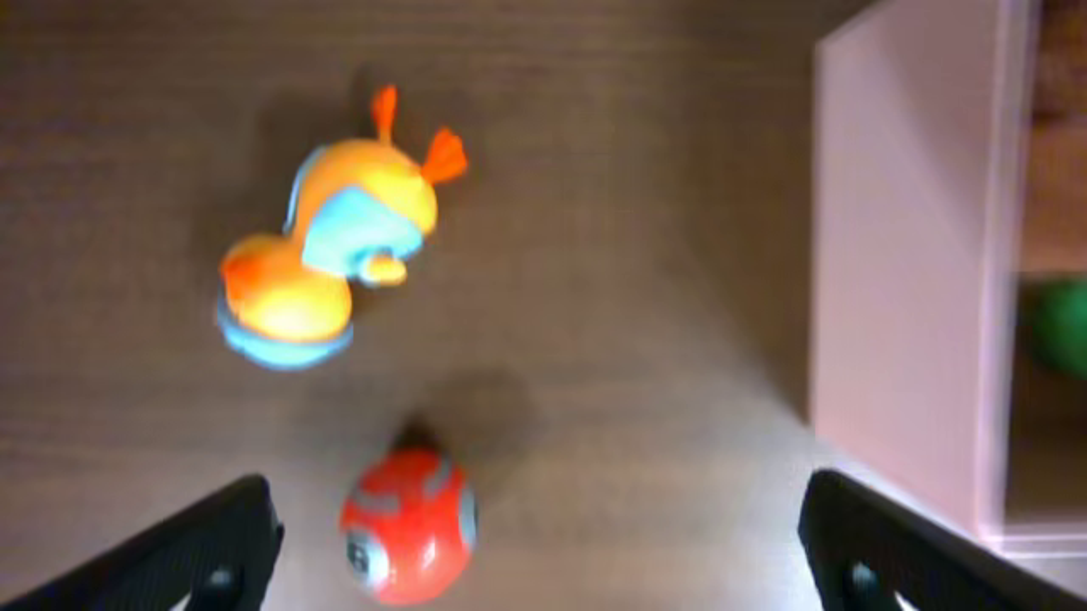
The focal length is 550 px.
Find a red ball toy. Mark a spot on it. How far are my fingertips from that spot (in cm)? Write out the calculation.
Where the fingertips would meet: pixel (538, 502), depth ≈ 9.5 cm
Red ball toy: pixel (410, 508), depth ≈ 22.2 cm
Forward = object depth - fingertip depth = 22.2 - 9.5 = 12.7 cm
Right of the fingertips ≈ -5.3 cm
Down from the fingertips ≈ 4.7 cm
Total distance = √(forward² + right² + down²) = √(12.7² + (-5.3)² + 4.7²) = 14.5 cm
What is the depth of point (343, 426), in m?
0.269
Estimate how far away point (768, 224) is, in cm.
26.0
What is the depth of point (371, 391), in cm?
26.7
